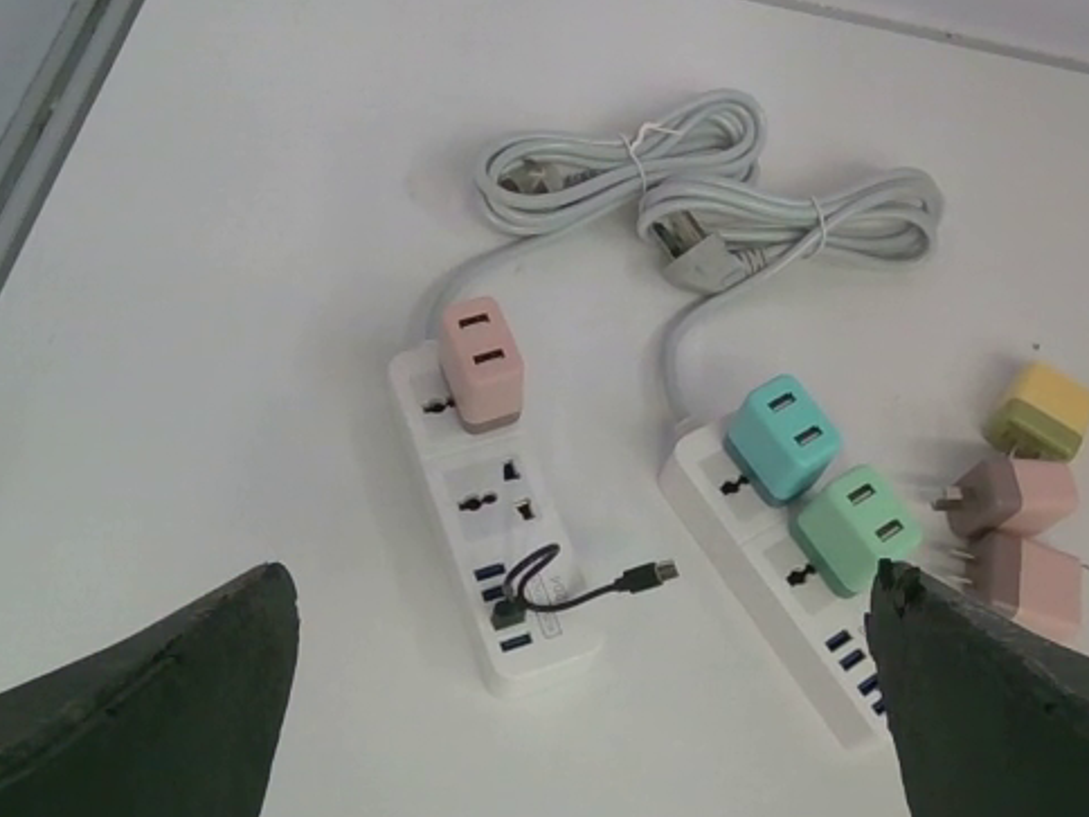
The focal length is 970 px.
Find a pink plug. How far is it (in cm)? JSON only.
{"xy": [478, 340], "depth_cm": 39.2}
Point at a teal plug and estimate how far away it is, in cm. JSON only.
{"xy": [856, 530], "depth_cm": 38.1}
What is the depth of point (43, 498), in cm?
41.2
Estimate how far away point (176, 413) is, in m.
0.439
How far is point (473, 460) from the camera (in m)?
0.418
